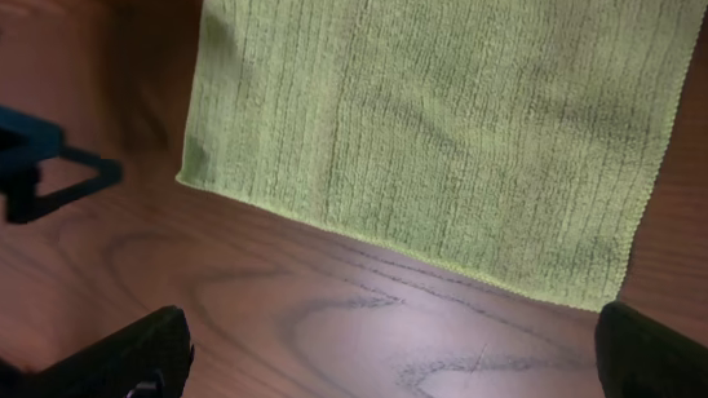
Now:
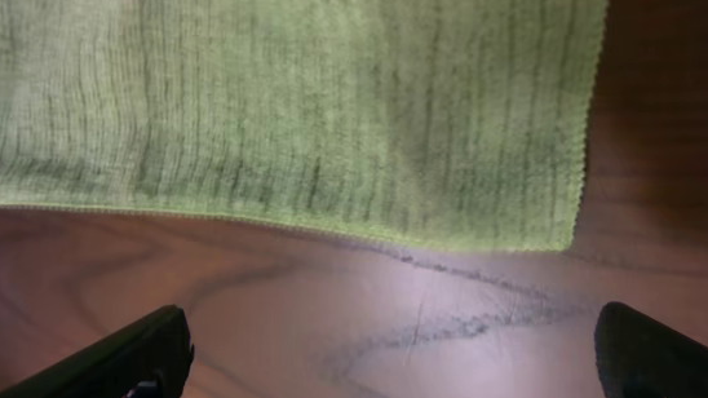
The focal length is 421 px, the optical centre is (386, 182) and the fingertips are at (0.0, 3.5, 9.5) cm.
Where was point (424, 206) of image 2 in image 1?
[520, 269]
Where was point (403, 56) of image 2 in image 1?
[523, 170]
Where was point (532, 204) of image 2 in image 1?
[592, 281]
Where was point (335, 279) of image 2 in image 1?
[424, 316]
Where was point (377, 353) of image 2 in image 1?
[446, 372]
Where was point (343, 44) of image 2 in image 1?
[483, 152]
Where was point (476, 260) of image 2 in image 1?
[531, 319]
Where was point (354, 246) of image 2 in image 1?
[446, 296]
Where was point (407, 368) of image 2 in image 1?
[466, 386]
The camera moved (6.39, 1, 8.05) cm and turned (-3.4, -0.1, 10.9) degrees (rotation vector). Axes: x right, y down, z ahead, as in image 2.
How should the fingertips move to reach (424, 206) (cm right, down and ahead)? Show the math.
Match in image 1: (520, 269)
Lens distortion: small
Corrected for the turn = (520, 269) rotated by (3.4, 0.1, -10.9) degrees = (531, 217)
Disparity in x = 531 - 424 = 107 px
Pixels from centre = 531 - 386 = 145 px
Depth = (focal length * move right - pixels from centre * move ahead) / disparity = (421 * 6.39 - 145 * 8.05) / 107 = (2690.19 - 1167.25) / 107 = 1522.94 / 107 = 14.2 cm
Right of the camera = (x - centre x) * depth / focal length = (424 - 386) * 14.2 / 421 = 1.3 cm
Down from the camera = (y - centre y) * depth / focal length = (206 - 182) * 14.2 / 421 = 0.8 cm
Offset = (right, down, depth) - fingertips = (1.3, 0.8, 14.2) - (0.0, 3.5, 9.5) = (1.3, -2.7, 4.7) cm
Would closing now pinch that exact spot? no
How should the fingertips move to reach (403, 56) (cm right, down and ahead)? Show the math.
Match in image 1: (523, 170)
Lens distortion: small
Corrected for the turn = (523, 170) rotated by (3.4, 0.1, -10.9) degrees = (517, 119)
Disparity in x = 517 - 403 = 114 px
Pixels from centre = 517 - 386 = 131 px
Depth = (focal length * move right - pixels from centre * move ahead) / disparity = (421 * 6.39 - 131 * 8.05) / 114 = (2690.19 - 1054.55) / 114 = 1635.64 / 114 = 14.3 cm
Right of the camera = (x - centre x) * depth / focal length = (403 - 386) * 14.3 / 421 = 0.6 cm
Down from the camera = (y - centre y) * depth / focal length = (56 - 182) * 14.3 / 421 = -4.3 cm
Offset = (right, down, depth) - fingertips = (0.6, -4.3, 14.3) - (0.0, 3.5, 9.5) = (0.6, -7.8, 4.8) cm
Would closing now pinch that exact spot? no
